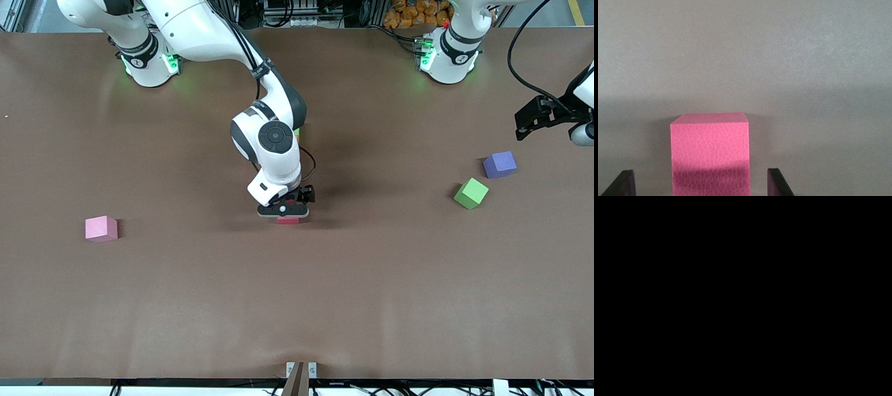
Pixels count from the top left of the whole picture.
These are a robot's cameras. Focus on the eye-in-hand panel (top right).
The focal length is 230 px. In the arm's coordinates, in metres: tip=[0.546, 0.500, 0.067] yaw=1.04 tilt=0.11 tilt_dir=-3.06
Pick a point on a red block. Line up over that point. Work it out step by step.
Red block: at (710, 153)
Where the gripper would land: (702, 169)
Error right in the picture ≈ 0.006 m
Error up in the picture ≈ 0.013 m
Picture right, in the arm's axes = (cos(yaw), sin(yaw)) = (cos(1.04), sin(1.04)) = (0.506, 0.862)
Picture up, in the arm's axes = (-sin(yaw), cos(yaw)) = (-0.862, 0.506)
Move = error right · picture right + error up · picture up = 0.006 · (0.506, 0.862) + 0.013 · (-0.862, 0.506) = (-0.008, 0.012) m
Goal = tip + move = (0.546, 0.500) + (-0.008, 0.012) = (0.538, 0.512) m
Distance to move = √((-0.008)² + 0.012²) = 0.014 m
Already lined up (within 0.02 m)? 0.014 < 0.02, so yes
